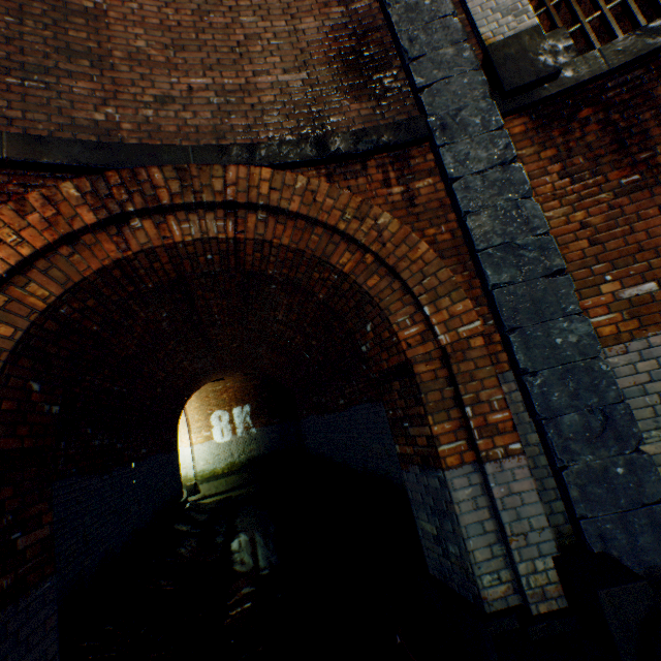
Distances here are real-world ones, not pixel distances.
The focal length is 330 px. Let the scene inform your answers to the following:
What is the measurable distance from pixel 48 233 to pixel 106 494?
4807 mm

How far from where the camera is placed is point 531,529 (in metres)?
2.61

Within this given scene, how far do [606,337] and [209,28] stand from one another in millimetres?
5284

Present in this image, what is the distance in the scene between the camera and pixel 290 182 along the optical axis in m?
3.25

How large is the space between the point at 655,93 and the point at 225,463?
58.1 ft

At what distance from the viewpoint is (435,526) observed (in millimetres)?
3150

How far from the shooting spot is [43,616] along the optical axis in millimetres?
2486

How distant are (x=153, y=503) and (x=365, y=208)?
8453 millimetres

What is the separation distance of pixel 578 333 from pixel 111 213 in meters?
4.07

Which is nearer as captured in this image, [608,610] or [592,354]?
[608,610]

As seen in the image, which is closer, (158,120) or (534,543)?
(534,543)

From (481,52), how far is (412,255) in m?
2.59

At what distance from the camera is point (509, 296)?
115 inches

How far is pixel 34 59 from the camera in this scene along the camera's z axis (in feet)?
10.0

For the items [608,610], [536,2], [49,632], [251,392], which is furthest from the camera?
[251,392]

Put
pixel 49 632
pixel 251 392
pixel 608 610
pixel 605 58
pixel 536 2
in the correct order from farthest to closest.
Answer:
pixel 251 392 → pixel 536 2 → pixel 605 58 → pixel 49 632 → pixel 608 610

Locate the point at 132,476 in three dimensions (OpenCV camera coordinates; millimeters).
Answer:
(-4082, 3016, 6820)

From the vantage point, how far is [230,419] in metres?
16.7

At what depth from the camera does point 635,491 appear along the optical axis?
2520 mm

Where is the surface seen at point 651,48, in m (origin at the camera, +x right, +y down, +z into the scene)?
(2.99, -2.63, 3.08)

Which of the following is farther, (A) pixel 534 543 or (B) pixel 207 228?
(B) pixel 207 228

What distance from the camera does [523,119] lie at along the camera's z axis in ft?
11.3

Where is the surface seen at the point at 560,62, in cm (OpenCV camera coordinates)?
(234, -273, 337)
